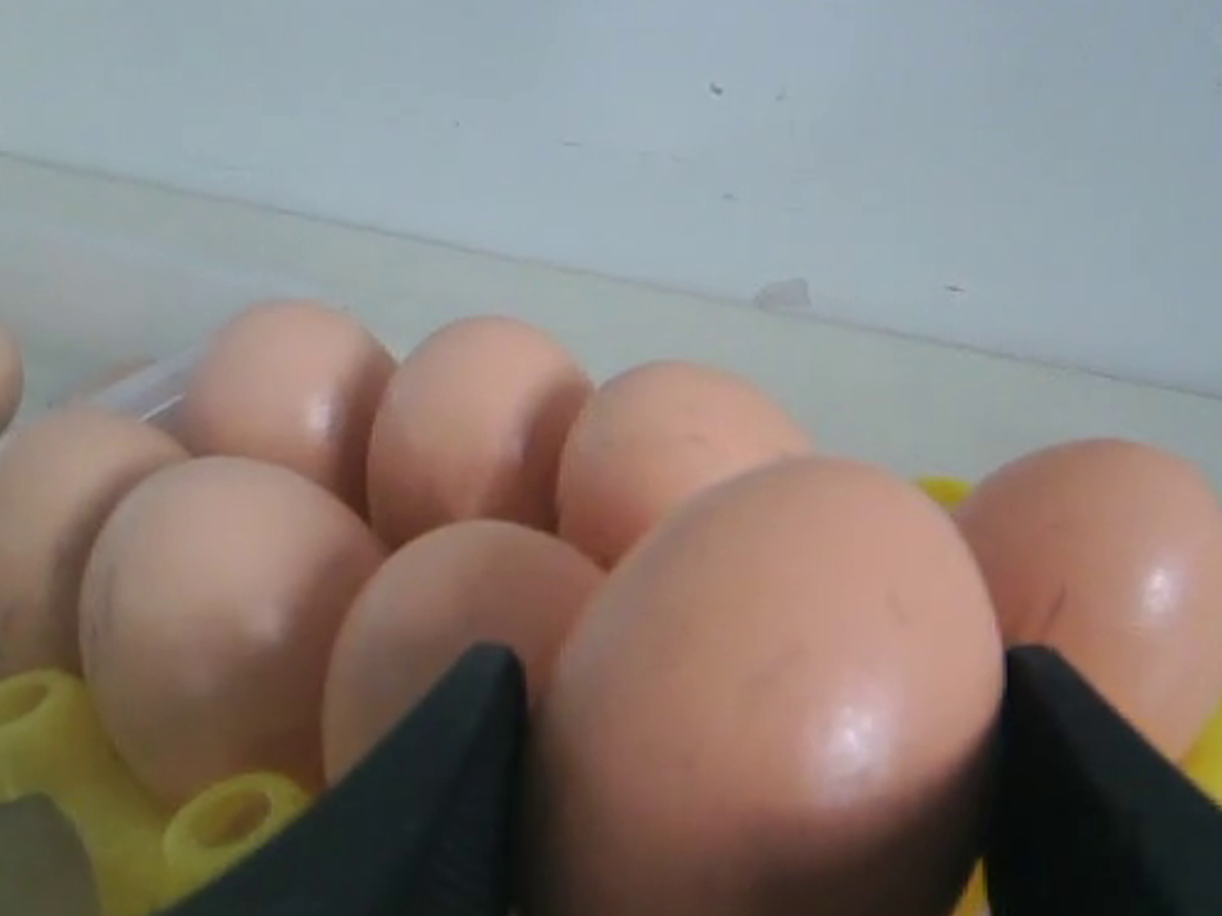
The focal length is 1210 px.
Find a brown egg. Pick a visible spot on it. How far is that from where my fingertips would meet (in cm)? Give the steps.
Where the fingertips would meet: pixel (765, 731), depth ≈ 12.0 cm
Brown egg: pixel (766, 719), depth ≈ 9.4 cm
Forward = object depth − fingertip depth = 9.4 − 12.0 = -2.6 cm
Right of the fingertips ≈ 0.0 cm
Down from the fingertips ≈ -0.8 cm
Distance = √(forward² + right² + down²) = √((-2.6)² + 0.0² + (-0.8)²) = 2.7 cm
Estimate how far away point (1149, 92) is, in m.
0.271
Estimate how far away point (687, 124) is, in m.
0.340
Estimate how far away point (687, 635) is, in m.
0.099
